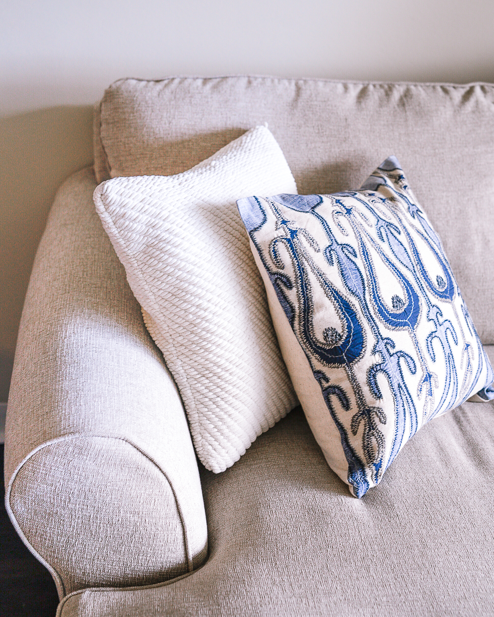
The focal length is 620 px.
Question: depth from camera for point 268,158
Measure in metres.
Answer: 1.125 m

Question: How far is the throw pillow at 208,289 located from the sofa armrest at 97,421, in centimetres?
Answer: 25.6 cm

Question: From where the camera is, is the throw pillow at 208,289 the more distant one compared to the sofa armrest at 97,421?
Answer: yes

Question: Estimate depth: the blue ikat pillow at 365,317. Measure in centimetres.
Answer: 94.8 cm

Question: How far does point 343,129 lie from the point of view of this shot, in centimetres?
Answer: 126.6 cm

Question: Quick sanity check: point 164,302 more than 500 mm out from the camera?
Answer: yes

